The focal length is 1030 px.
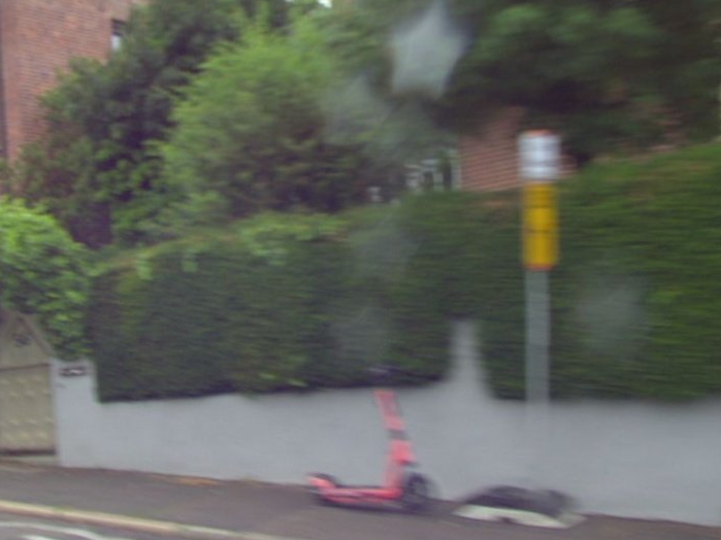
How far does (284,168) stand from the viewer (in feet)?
39.2

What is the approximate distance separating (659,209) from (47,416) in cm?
741

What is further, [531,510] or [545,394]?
[545,394]

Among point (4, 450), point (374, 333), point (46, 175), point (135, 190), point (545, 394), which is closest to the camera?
point (545, 394)

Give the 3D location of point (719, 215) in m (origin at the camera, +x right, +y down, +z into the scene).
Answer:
(2.55, -0.36, 8.18)

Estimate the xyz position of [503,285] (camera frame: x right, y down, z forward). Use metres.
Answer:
(1.15, 0.14, 8.95)

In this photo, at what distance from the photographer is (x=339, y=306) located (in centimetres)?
977

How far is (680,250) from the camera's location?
27.2 ft

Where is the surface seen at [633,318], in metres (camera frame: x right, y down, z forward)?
(2.03, 0.39, 8.38)

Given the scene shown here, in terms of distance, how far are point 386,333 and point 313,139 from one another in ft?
9.29

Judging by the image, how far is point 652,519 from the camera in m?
8.34

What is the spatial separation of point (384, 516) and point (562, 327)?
2.08 m

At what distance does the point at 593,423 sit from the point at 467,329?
4.26 ft

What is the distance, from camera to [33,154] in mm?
19180

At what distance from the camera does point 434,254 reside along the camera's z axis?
367 inches

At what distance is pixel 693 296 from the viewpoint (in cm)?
820

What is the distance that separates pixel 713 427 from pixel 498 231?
7.34 feet

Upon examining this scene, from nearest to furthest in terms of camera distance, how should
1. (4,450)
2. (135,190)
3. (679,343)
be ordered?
(679,343) → (4,450) → (135,190)

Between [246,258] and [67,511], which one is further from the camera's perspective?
[246,258]

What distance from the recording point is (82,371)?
1163 centimetres

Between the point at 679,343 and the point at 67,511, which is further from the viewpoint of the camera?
the point at 67,511

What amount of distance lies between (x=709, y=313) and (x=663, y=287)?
384 mm

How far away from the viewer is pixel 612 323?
333 inches
